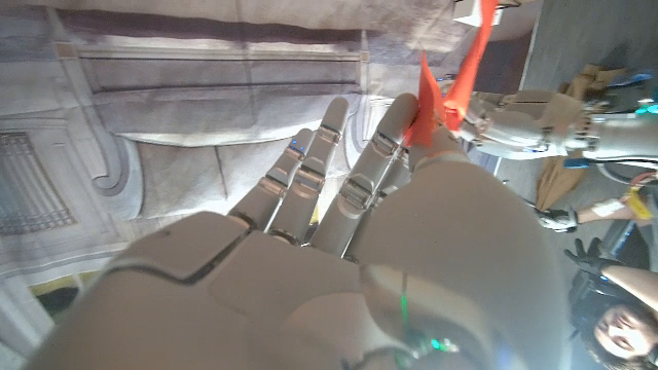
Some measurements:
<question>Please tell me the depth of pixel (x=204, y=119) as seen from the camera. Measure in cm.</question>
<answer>approximately 51.8 centimeters</answer>
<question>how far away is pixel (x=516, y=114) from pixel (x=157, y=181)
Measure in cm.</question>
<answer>approximately 69.2 centimeters</answer>
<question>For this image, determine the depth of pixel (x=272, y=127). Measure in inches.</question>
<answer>approximately 22.5 inches</answer>
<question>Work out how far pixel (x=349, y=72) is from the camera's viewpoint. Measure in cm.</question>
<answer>approximately 61.0 centimeters</answer>
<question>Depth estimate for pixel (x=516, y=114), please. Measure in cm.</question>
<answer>approximately 30.8 centimeters</answer>
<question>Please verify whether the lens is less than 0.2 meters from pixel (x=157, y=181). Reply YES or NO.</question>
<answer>NO</answer>
